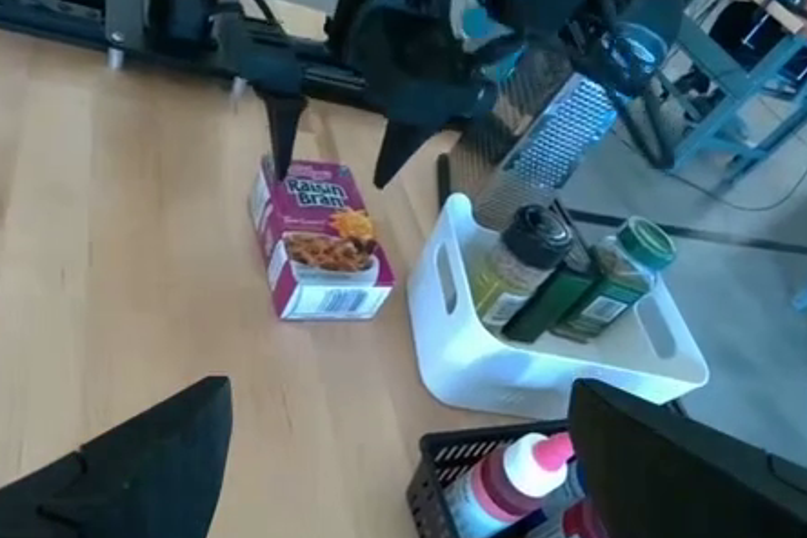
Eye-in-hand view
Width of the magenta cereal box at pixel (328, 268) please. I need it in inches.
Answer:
around 3.2in
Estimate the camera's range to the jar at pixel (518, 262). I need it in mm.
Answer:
around 394mm
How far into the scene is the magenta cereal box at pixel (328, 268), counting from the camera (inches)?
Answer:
around 15.3in
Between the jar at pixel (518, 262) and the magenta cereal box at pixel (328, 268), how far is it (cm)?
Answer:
around 12.7cm
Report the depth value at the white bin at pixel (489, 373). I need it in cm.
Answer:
around 37.4cm
